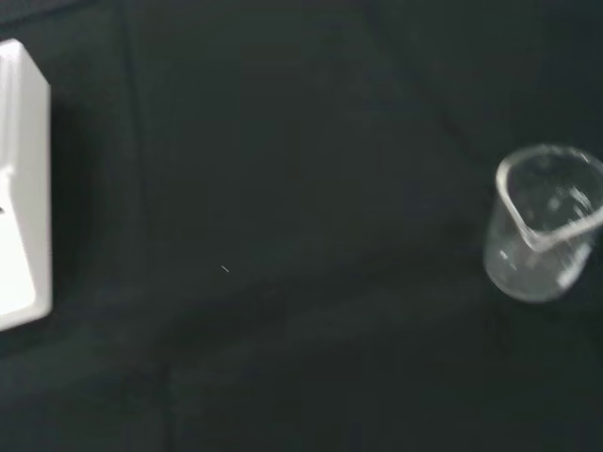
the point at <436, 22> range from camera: 19.0 inches
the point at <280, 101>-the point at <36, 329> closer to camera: the point at <36, 329>
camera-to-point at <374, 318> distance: 13.2 inches
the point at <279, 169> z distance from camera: 16.2 inches
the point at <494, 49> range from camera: 17.9 inches
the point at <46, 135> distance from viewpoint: 17.4 inches
